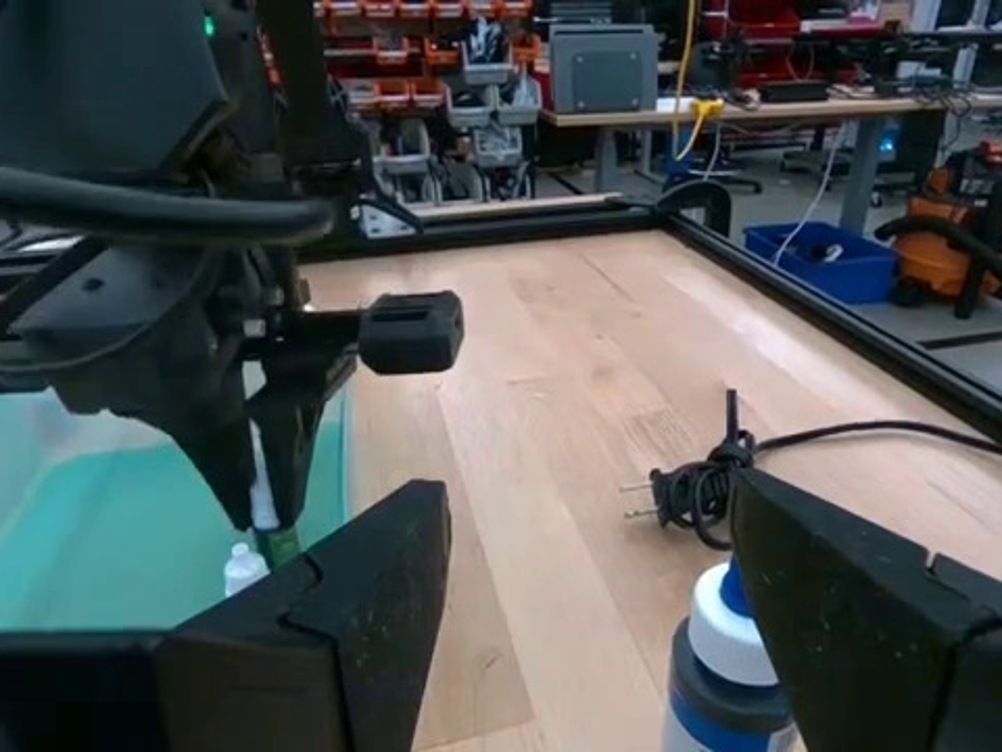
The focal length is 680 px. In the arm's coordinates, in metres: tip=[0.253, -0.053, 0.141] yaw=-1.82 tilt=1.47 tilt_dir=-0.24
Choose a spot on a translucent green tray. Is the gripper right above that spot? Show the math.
Translucent green tray: pixel (44, 521)
Spot straight below the gripper: below the image
Gap right in the image ≈ -0.269 m
Gap up in the image ≈ 0.190 m
Image right, in the arm's axes = (cos(yaw), sin(yaw)) = (cos(-1.82), sin(-1.82)) = (-0.247, -0.969)
Image up, in the arm's axes = (-sin(yaw), cos(yaw)) = (0.969, -0.247)
Move = gap right × image right + gap up × image up = -0.269 × (-0.247, -0.969) + 0.190 × (0.969, -0.247) = (0.251, 0.214) m
New position = tip + move = (0.253, -0.053) + (0.251, 0.214) = (0.504, 0.161) m
Distance to move = √(0.251² + 0.214²) = 0.330 m
Lined up (within 0.02 m)? 0.330 ≥ 0.02, so no
